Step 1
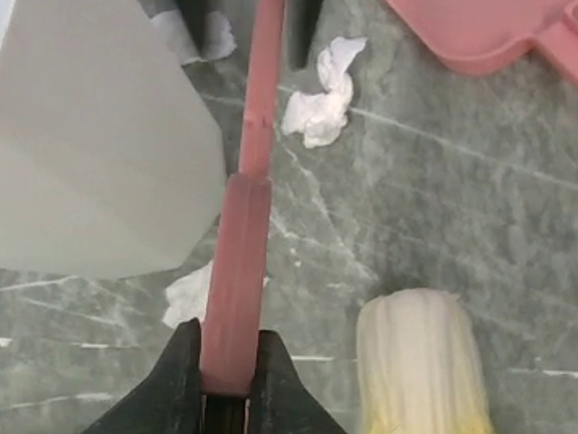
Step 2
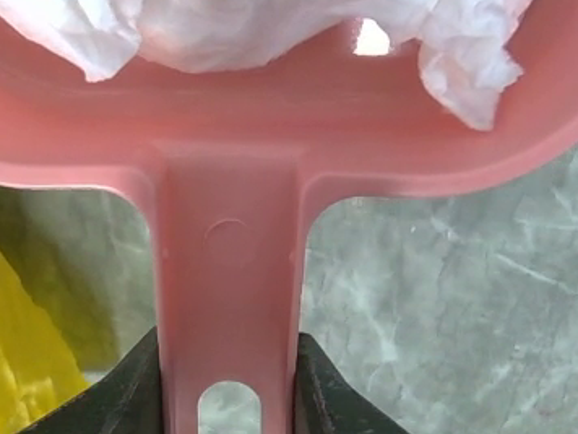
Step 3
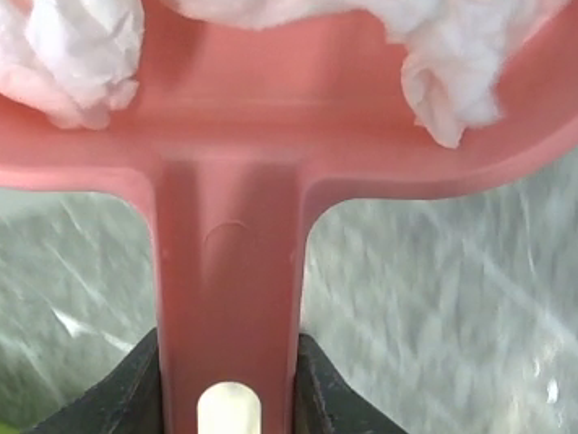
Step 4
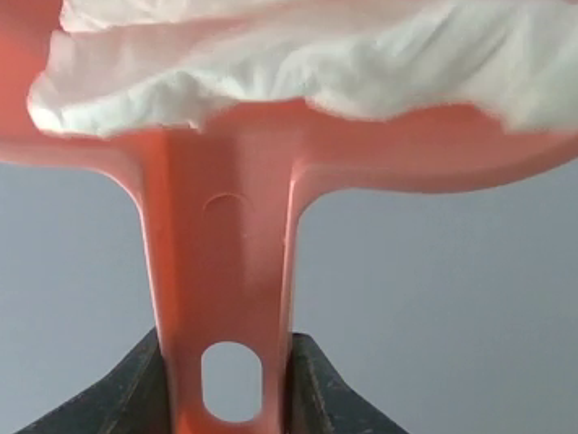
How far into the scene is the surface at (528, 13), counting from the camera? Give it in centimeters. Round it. 9
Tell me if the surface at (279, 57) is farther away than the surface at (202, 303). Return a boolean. false
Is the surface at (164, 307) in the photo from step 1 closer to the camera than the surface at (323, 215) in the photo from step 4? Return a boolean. false
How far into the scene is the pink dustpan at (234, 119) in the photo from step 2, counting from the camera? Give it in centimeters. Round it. 12
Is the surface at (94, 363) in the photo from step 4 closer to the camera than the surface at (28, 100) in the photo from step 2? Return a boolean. false
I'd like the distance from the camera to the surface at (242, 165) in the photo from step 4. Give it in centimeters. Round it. 10
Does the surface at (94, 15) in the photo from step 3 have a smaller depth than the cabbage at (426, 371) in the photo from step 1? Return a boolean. true
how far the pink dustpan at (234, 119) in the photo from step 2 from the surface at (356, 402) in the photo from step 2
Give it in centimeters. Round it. 6
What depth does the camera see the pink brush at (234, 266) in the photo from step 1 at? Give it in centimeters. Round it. 12
